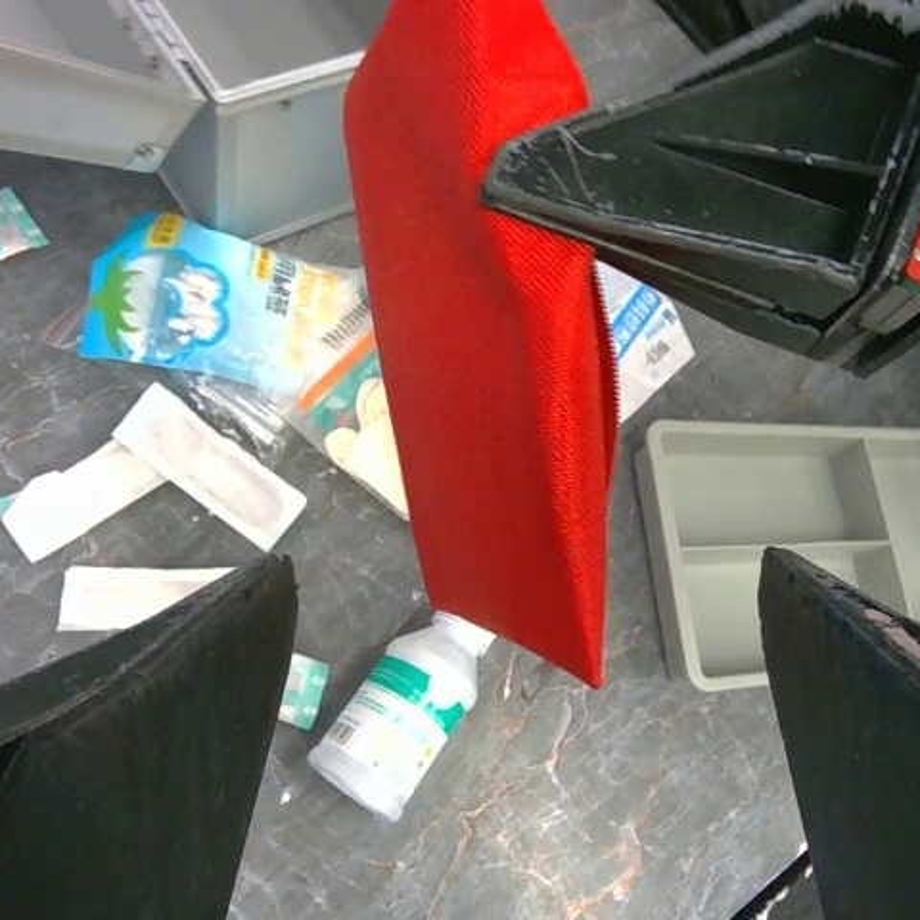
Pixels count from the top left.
1. Does the blue packet at pixel (207, 305) stretch wider than 16 centimetres? (yes/no)
No.
2. Q: distance between the white bottle at pixel (388, 733) and the blue packet at pixel (207, 305)?
Around 21.4 centimetres.
